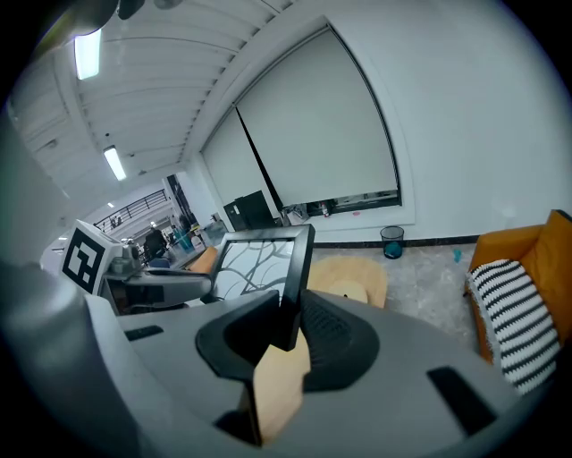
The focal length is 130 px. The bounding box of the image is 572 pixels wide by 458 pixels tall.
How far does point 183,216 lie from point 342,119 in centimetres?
663.3

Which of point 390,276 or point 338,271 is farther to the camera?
point 390,276

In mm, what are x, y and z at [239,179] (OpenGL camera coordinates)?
(-971, 923, -2497)

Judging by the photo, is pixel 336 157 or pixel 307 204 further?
pixel 307 204

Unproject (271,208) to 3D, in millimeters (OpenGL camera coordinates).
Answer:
(-316, 305, -2375)

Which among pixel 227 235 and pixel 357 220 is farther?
pixel 357 220

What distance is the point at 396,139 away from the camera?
0.829 metres

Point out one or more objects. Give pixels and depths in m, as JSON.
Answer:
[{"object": "small teal waste bin", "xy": [390, 241], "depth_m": 1.190}]

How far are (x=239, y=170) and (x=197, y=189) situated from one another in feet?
7.020

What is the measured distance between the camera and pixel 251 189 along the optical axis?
243.4cm

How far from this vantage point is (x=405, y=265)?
3.236ft

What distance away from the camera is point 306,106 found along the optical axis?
122.4 centimetres

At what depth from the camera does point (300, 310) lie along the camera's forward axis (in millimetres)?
103

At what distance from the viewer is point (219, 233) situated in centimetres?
313.8

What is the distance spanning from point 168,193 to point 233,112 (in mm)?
5555

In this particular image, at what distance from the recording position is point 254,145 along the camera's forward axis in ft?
6.345

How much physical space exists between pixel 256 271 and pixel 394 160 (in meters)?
1.522

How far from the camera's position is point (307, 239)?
122 millimetres
